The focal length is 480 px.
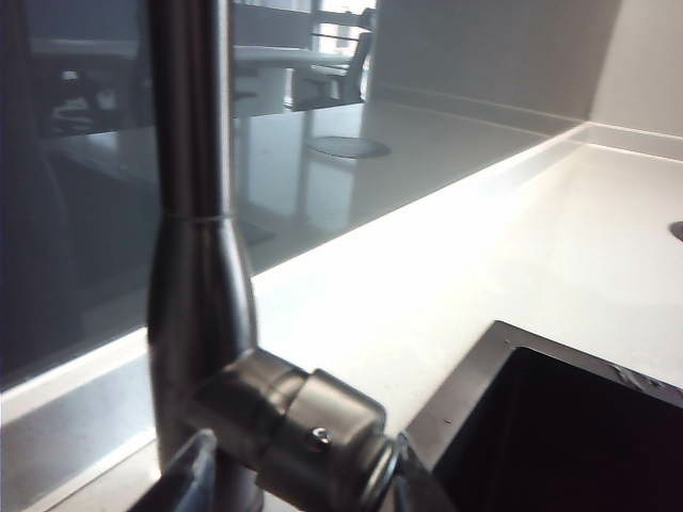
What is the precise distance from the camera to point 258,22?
27.0 centimetres

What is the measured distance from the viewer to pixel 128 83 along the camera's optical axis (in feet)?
0.71

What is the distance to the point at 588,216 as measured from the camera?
2.298 feet

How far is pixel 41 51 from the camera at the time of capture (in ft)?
0.60

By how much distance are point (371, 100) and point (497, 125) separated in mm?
324

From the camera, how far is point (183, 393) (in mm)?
174

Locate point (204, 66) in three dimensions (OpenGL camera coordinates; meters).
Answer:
(-0.042, 0.055, -0.140)

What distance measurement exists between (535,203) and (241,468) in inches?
25.56

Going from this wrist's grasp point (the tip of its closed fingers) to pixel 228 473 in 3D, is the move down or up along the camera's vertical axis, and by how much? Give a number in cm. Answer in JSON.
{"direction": "down", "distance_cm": 4.7}

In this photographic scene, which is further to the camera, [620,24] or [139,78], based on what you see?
[620,24]

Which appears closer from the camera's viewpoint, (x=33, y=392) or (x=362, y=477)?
(x=362, y=477)

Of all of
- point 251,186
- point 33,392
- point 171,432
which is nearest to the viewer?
point 171,432

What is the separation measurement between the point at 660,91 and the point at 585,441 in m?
0.98

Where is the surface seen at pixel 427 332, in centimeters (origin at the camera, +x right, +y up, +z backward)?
(5.9, -5.8, -37.4)

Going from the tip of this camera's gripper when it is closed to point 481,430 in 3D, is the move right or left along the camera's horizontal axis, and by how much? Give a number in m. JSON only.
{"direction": "right", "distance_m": 0.094}

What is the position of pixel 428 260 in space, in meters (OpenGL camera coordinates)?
(0.081, -0.004, -0.501)

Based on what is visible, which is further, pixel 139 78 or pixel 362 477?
pixel 139 78

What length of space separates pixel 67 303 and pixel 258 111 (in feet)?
0.49

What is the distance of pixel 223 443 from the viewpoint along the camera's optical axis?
0.17m

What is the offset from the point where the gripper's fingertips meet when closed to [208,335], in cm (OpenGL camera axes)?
(-4.0, 1.1, -7.4)

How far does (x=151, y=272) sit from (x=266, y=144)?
159 mm

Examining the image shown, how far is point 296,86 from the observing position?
313 mm

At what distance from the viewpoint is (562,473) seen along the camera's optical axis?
0.35 m

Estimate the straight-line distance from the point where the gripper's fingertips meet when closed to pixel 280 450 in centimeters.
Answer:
6.1

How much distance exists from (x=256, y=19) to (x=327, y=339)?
21.1 centimetres

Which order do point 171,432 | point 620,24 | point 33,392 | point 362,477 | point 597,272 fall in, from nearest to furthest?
1. point 362,477
2. point 171,432
3. point 33,392
4. point 597,272
5. point 620,24

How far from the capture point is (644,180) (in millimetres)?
942
